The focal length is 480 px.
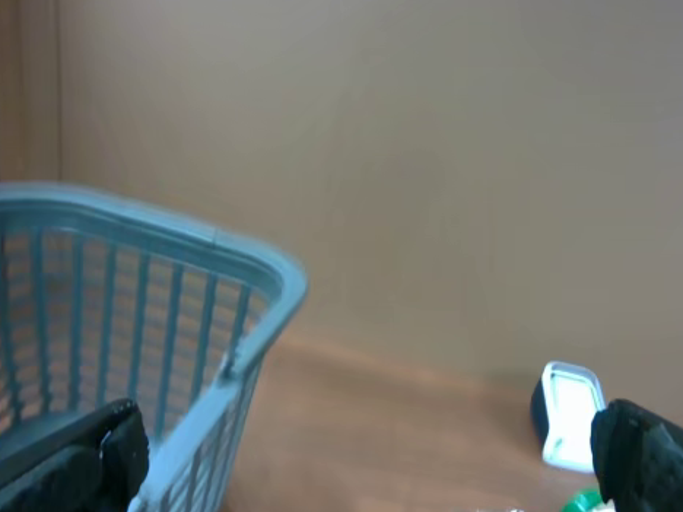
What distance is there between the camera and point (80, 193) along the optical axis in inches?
18.04

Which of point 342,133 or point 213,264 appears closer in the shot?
point 213,264

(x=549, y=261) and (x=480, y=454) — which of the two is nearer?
(x=480, y=454)

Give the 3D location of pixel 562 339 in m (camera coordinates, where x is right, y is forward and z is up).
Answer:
(0.359, 0.740, -0.135)

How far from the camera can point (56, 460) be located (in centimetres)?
7.4

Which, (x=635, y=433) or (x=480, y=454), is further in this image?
(x=480, y=454)

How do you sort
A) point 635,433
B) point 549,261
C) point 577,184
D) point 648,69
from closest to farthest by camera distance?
point 635,433
point 648,69
point 577,184
point 549,261

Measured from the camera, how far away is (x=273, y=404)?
662 mm

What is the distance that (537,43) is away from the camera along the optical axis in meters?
0.58

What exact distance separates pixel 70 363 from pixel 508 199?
0.58m

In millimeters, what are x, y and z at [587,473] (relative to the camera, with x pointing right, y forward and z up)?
(346, 637, -306)

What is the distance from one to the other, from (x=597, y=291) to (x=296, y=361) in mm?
480

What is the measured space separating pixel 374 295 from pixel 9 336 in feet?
1.55

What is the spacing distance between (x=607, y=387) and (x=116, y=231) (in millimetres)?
763

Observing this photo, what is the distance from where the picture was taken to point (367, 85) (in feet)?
2.11

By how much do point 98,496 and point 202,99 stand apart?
2.229ft

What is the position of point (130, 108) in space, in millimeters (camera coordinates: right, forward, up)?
(-307, 715, 216)

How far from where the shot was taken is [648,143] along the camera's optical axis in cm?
60.2

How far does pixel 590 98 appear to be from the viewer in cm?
59.4

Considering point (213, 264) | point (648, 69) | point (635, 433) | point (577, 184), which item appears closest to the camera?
point (635, 433)

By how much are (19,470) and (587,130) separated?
689 mm

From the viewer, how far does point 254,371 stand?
0.33 m

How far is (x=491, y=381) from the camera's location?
0.80m
